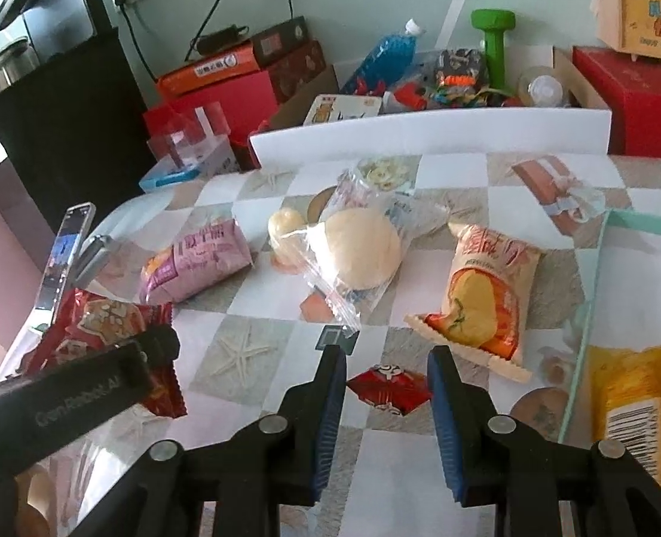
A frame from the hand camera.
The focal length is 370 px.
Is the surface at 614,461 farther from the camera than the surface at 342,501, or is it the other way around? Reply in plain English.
That would be the surface at 342,501.
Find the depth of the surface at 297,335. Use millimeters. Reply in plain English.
The camera is 234 mm from the surface at 297,335.
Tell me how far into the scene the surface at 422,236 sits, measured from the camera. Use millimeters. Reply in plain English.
The depth is 263 mm.
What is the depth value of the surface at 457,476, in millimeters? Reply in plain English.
Its depth is about 67 mm.
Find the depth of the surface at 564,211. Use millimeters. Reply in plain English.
About 233 mm.
